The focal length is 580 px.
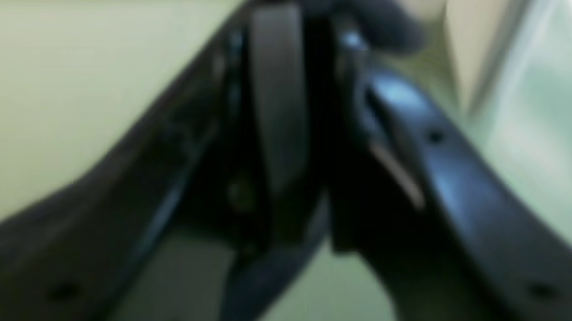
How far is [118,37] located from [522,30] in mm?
315

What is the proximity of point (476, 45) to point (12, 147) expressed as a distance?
348 millimetres

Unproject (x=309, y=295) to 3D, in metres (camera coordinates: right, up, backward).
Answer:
(0.015, -0.084, -0.375)

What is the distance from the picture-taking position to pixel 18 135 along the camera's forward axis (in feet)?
1.423

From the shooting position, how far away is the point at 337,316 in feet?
1.209

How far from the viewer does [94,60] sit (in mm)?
466

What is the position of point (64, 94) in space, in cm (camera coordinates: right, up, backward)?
(-17.2, 5.2, -45.0)

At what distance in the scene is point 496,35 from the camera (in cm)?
37.7

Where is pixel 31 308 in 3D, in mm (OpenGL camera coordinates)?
(-25, -14, -59)

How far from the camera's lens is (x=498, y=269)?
6.0 cm

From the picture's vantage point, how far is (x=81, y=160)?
0.424 metres

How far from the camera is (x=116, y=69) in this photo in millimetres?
461

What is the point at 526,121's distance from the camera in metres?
0.426

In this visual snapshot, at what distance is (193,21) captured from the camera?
0.483 m
